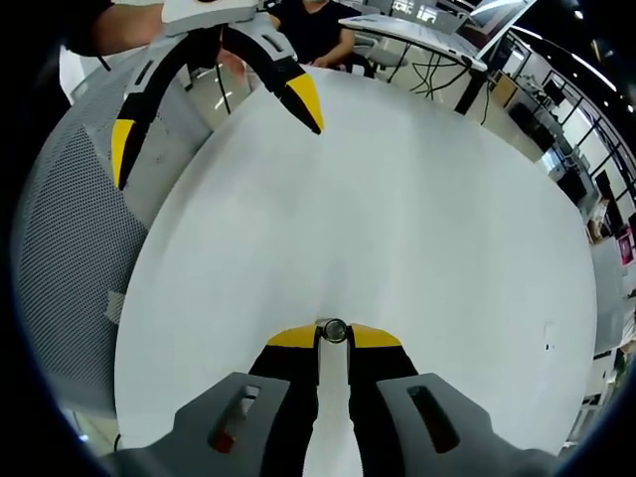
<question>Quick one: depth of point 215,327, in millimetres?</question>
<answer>145 millimetres.</answer>
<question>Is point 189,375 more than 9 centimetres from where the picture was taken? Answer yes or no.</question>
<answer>Yes.</answer>
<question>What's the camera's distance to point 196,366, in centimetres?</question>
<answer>12.7 centimetres.</answer>
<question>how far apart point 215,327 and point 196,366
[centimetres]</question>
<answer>4.3 centimetres.</answer>
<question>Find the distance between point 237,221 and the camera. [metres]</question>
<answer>0.186 metres.</answer>
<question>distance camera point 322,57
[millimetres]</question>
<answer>675 millimetres.</answer>
